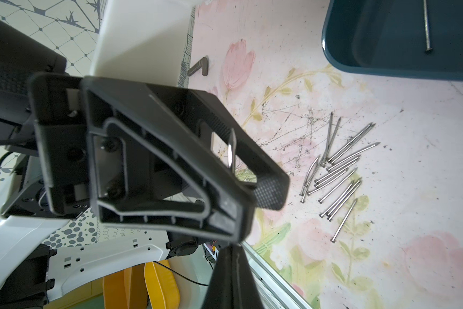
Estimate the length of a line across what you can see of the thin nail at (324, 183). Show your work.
Real size ≈ 7.0 cm
Endpoints: (307, 195), (346, 171)
Size in the image = √((346 - 307)² + (195 - 171)²) = 46 px
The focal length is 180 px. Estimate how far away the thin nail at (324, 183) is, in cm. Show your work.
Depth = focal length × real size / size in the image = 180 × 7.0 / 46 = 27.4 cm
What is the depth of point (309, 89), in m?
0.303
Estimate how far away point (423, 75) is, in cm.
15.8
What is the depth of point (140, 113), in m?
0.072
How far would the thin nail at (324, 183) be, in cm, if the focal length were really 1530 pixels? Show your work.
Depth = focal length × real size / size in the image = 1530 × 7.0 / 46 = 232.8 cm
